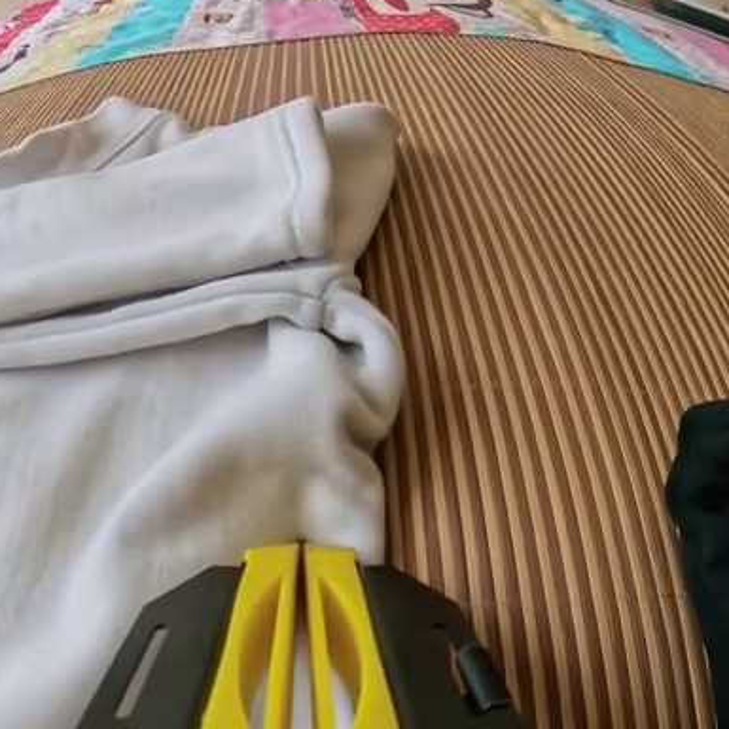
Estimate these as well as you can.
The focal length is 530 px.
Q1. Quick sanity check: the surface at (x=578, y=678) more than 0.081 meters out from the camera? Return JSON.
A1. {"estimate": true}

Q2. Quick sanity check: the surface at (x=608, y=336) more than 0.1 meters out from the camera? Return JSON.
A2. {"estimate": true}

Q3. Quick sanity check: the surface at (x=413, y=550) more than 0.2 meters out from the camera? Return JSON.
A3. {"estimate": false}

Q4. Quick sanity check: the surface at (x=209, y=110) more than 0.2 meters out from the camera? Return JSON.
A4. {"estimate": true}

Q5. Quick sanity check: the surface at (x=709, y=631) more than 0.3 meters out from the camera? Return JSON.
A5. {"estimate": false}

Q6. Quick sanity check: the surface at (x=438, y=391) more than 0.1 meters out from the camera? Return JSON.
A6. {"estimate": true}

